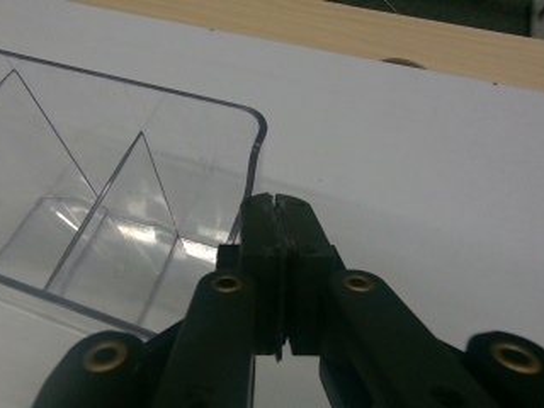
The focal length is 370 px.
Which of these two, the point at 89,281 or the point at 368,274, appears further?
the point at 89,281

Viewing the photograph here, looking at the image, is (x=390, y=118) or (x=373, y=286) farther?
(x=390, y=118)

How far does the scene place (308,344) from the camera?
0.262ft

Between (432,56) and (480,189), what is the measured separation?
0.14 meters

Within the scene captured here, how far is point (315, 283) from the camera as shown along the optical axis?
3.08 inches

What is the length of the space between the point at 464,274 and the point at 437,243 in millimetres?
18

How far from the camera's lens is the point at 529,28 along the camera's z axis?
4.389ft

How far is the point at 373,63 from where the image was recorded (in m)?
0.26

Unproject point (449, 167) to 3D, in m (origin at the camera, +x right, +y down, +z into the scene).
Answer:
(0.100, -0.021, 0.219)

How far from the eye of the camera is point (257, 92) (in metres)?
0.24

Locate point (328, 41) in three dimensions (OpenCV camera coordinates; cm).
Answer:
(4.5, -13.1, 30.3)

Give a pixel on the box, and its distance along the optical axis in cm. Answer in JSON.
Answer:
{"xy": [50, 211], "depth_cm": 18.9}

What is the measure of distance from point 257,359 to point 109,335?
112mm

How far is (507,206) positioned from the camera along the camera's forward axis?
208 millimetres

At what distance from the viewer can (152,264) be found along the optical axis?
178 millimetres

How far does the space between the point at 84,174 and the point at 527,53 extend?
1.116ft

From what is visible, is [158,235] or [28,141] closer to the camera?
[158,235]

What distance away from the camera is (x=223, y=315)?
63mm
